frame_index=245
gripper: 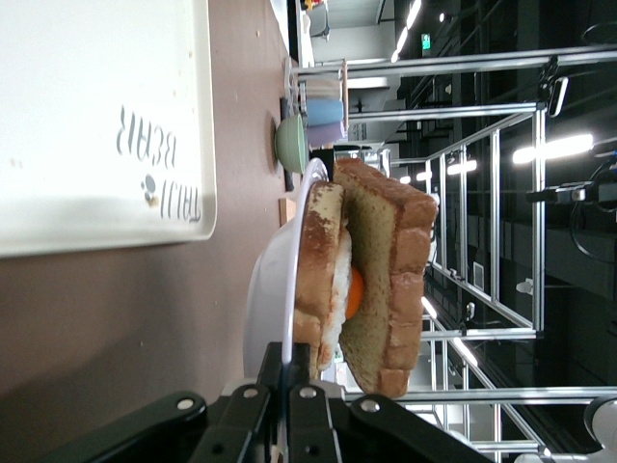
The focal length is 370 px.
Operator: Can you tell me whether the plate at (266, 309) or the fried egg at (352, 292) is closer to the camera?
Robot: plate
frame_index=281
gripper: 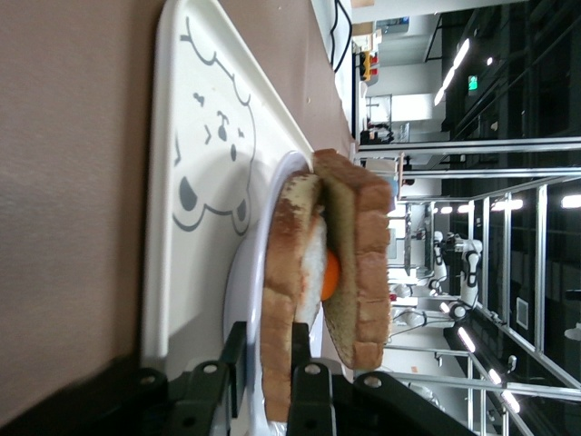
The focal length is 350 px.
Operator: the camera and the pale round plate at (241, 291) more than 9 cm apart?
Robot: yep
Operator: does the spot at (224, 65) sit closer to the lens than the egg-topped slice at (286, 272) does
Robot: nope
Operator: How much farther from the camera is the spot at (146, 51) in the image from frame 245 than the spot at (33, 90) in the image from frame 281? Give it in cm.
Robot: 16.4
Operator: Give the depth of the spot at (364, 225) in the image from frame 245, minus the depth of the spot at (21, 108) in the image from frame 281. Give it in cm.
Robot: 12.4
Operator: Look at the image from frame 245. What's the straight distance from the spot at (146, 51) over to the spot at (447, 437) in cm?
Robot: 28.7
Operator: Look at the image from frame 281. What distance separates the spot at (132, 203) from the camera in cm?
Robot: 13.5
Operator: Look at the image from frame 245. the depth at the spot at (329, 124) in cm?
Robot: 112.6
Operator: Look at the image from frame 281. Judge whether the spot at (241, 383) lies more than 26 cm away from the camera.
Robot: nope
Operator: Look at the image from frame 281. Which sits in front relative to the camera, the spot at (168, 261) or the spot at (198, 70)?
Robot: spot at (168, 261)
